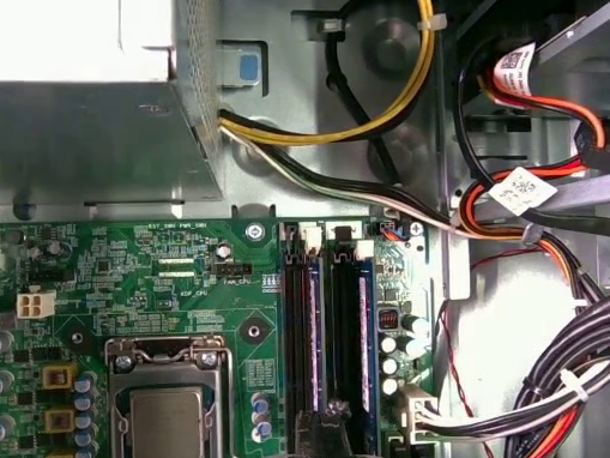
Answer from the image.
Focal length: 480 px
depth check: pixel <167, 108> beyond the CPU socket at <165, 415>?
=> no
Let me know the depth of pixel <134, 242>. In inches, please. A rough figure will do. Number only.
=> 8
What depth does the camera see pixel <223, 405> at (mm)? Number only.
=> 198
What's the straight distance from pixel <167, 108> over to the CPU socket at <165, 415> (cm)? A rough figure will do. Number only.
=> 15
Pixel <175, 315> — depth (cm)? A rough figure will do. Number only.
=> 20
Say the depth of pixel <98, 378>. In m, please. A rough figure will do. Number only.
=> 0.20
